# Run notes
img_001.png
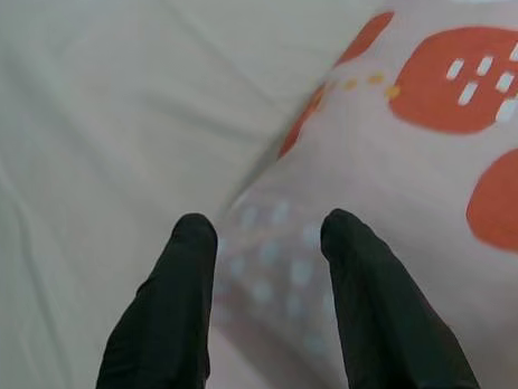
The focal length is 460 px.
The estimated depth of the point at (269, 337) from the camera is 28 centimeters.
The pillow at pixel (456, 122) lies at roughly 25 centimeters from the camera.
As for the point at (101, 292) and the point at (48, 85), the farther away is the point at (48, 85).
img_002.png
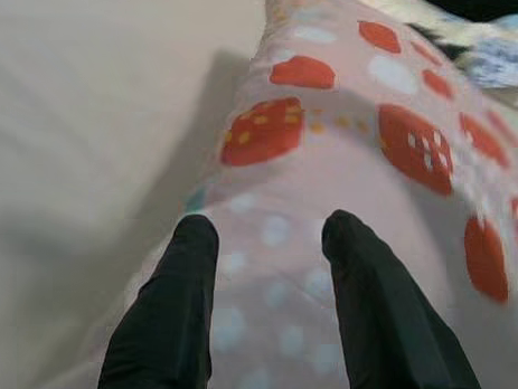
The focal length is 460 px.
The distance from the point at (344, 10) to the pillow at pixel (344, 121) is 25 centimeters.
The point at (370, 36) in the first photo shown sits 32 centimeters from the camera.
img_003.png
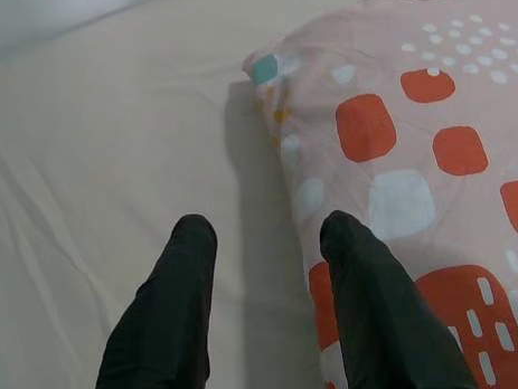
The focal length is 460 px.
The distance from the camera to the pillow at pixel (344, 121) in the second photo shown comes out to 32 centimeters.
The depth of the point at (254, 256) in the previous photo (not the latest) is 21 centimeters.
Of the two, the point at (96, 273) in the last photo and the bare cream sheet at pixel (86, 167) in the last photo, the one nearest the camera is the point at (96, 273) in the last photo.
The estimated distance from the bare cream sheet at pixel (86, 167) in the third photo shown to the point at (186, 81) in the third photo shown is 18 centimeters.
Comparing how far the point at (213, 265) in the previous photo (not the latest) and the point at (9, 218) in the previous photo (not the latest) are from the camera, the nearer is the point at (213, 265) in the previous photo (not the latest).
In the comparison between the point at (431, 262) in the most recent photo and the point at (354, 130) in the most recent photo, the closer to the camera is the point at (431, 262) in the most recent photo.
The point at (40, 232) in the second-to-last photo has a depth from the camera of 34 centimeters.
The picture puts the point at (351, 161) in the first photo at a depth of 25 centimeters.
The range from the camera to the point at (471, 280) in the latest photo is 27 centimeters.
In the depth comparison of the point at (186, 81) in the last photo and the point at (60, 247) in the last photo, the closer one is the point at (60, 247) in the last photo.
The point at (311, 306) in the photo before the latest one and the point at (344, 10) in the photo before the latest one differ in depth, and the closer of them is the point at (311, 306) in the photo before the latest one.
